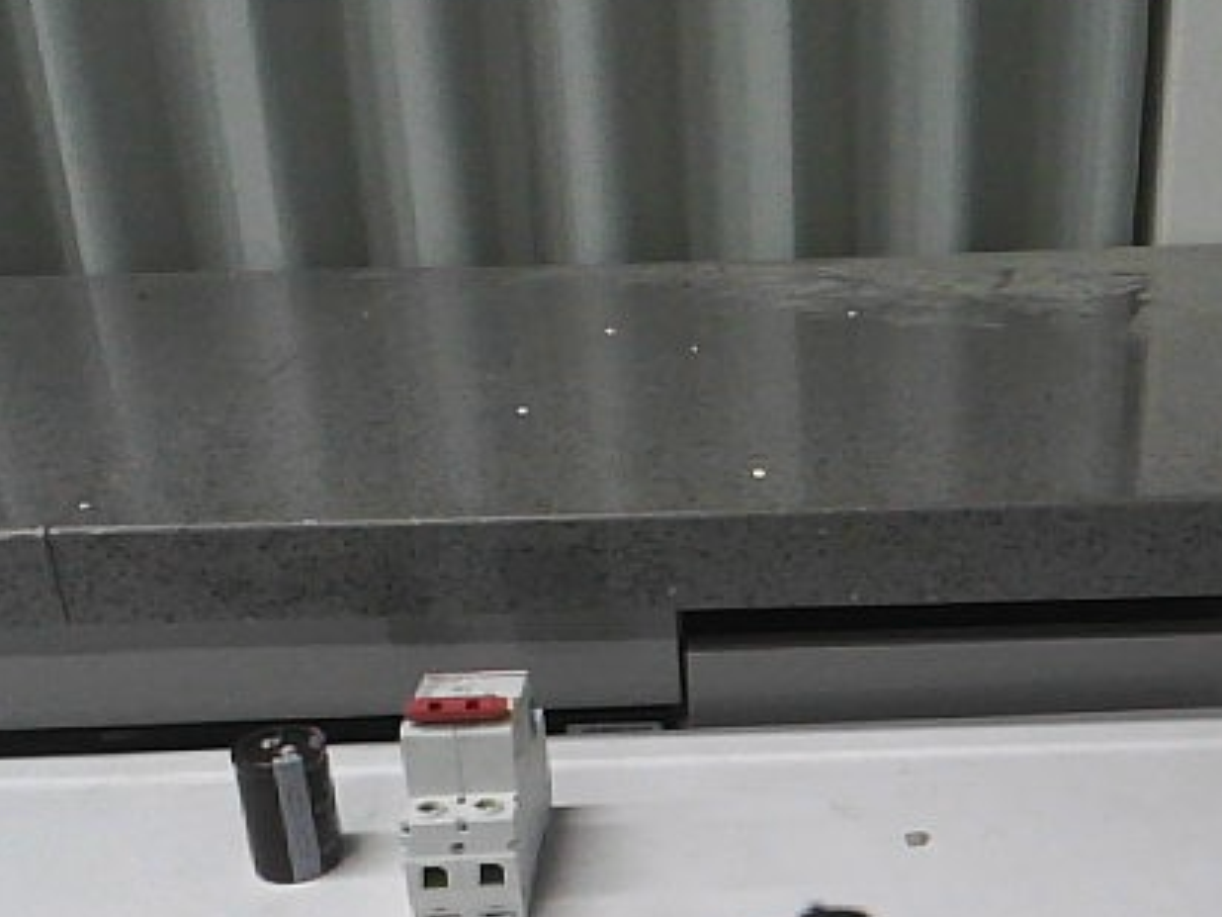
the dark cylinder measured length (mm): 51
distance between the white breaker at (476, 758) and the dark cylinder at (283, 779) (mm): 74
